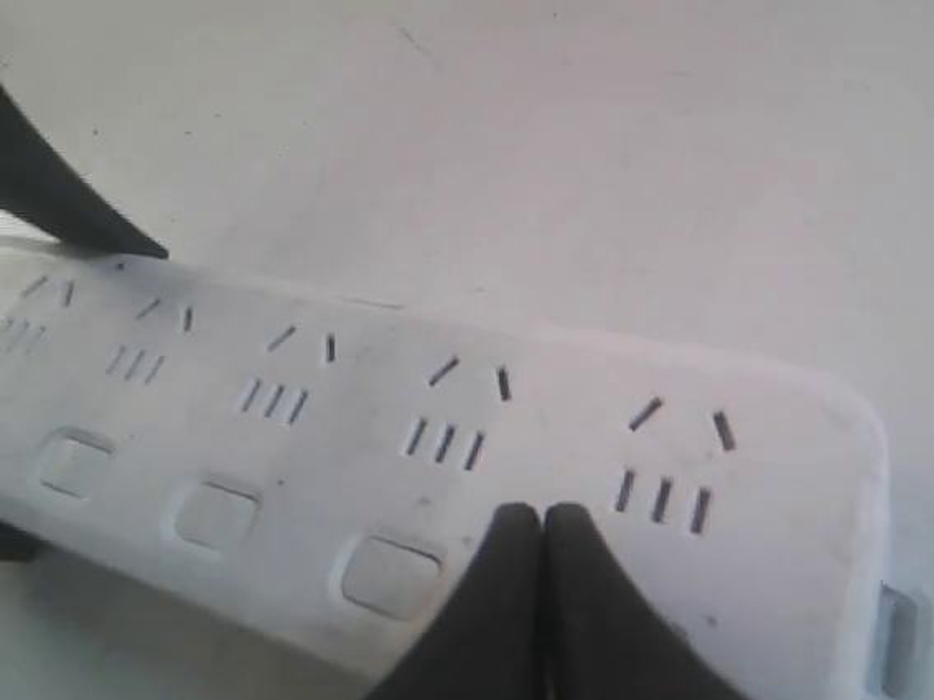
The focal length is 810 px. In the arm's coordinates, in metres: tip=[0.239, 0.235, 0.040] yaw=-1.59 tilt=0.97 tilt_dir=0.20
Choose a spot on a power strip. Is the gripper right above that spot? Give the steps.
Power strip: pixel (496, 430)
Where the gripper would land: (588, 646)
Error right in the image ≈ -0.004 m
Error up in the image ≈ 0.024 m
Image right, in the arm's axes = (cos(yaw), sin(yaw)) = (cos(-1.59), sin(-1.59)) = (-0.019, -1.000)
Image up, in the arm's axes = (-sin(yaw), cos(yaw)) = (1.000, -0.019)
Move = error right × image right + error up × image up = -0.004 × (-0.019, -1.000) + 0.024 × (1.000, -0.019) = (0.024, 0.004) m
New position = tip + move = (0.239, 0.235) + (0.024, 0.004) = (0.263, 0.239) m
Length of the move = √(0.024² + 0.004²) = 0.024 m
Lined up (within 0.02 m)? 0.024 ≥ 0.02, so no
